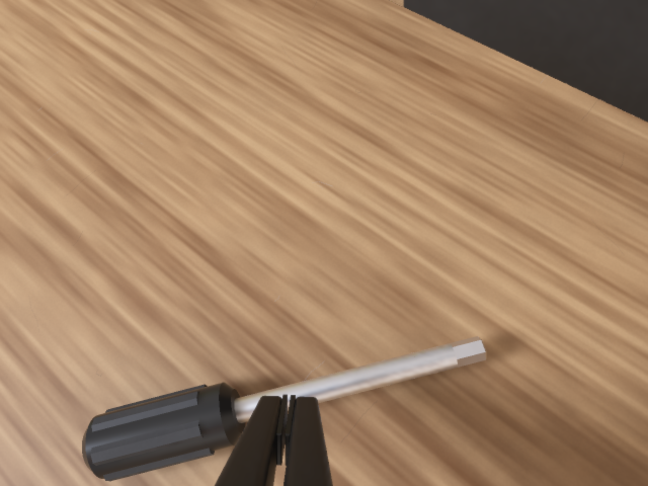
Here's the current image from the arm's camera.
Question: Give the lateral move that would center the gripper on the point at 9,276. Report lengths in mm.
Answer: That's 124 millimeters left.

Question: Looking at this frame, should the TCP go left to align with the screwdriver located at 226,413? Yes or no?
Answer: yes

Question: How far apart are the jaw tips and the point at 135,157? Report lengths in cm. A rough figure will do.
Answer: It's 14 centimeters.

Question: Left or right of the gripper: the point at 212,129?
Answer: Left, no doubt.

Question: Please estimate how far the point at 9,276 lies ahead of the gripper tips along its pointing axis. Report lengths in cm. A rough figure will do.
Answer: Something like 7 centimeters.

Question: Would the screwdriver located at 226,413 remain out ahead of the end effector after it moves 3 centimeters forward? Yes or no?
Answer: no

